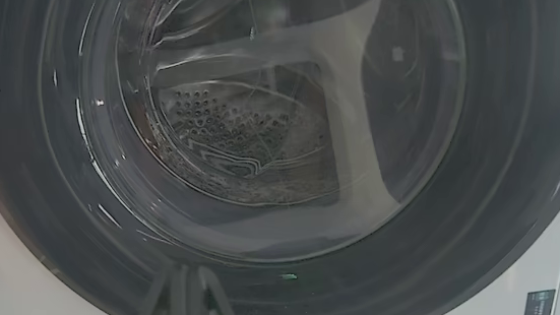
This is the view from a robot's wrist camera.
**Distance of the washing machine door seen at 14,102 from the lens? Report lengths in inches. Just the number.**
14.1

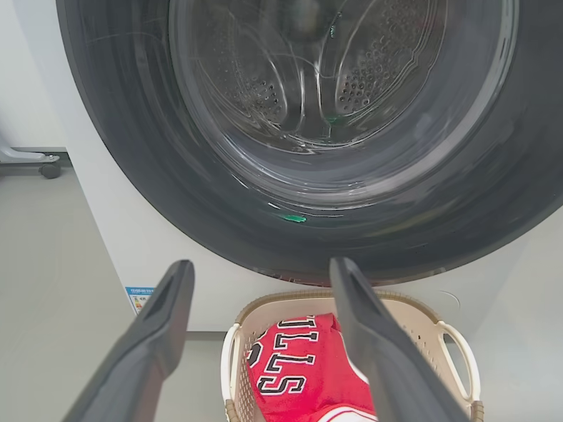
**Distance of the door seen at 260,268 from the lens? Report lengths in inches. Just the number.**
17.7

